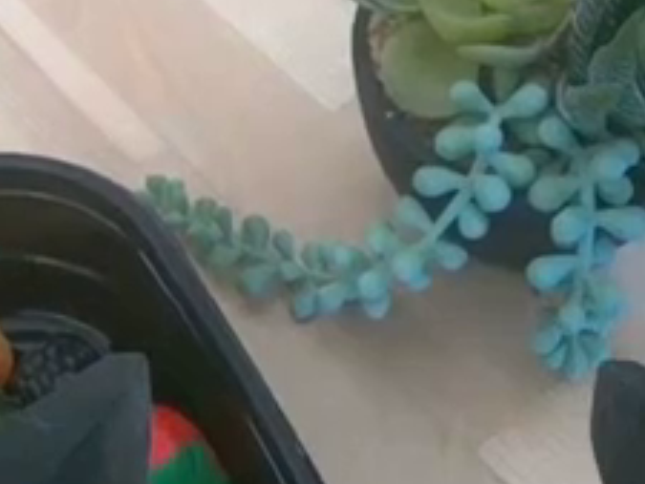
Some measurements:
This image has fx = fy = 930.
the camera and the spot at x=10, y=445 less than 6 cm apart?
no
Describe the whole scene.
A dark pot of green and blue-green succulents sits on a pale wood-look surface, with two stems trailing over its side. At the lower left is part of a black container with a few partly visible items, including something red and green. Dark shapes at the bottom edge may be the gripper's fingers.
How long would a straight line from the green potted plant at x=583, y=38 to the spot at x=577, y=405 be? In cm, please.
9.5 cm
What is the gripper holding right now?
It doesn't appear to be holding anything.
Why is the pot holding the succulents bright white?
It isn't white; the pot is dark.
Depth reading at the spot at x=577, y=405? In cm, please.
24.5 cm
